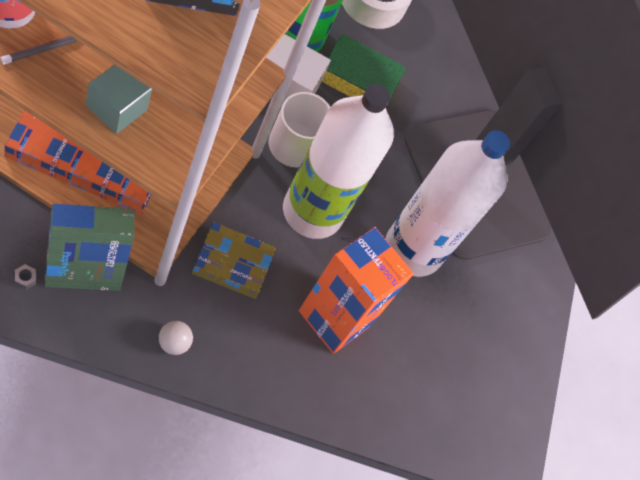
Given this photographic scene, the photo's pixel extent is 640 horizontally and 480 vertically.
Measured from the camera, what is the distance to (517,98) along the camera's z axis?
1521mm

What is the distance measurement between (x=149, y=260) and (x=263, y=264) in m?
0.15

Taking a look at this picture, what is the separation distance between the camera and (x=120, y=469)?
2.04 meters

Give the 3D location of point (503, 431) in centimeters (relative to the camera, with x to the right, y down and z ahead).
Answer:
(24.6, 25.6, 158.0)

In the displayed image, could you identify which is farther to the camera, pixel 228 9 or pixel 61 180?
pixel 61 180

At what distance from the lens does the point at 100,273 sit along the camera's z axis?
147.3 centimetres

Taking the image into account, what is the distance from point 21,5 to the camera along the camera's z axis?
4.484 feet

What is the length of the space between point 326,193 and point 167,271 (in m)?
0.23

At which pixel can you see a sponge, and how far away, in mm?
(360, 68), 1721 mm

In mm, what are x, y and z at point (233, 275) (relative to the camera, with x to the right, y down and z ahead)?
(-113, 47, 1549)

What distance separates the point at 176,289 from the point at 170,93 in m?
0.43

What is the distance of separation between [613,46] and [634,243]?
0.23 m

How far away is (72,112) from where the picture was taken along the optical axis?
1375 mm

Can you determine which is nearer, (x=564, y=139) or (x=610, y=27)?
(x=610, y=27)

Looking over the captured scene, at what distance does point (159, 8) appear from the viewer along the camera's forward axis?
1.22m

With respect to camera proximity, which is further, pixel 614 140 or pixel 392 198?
pixel 392 198

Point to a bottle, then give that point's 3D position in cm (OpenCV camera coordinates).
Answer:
(339, 163), at (2.4, -9.3, 144.2)

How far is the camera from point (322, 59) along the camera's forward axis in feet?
5.46

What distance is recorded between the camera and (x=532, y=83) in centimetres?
148.1
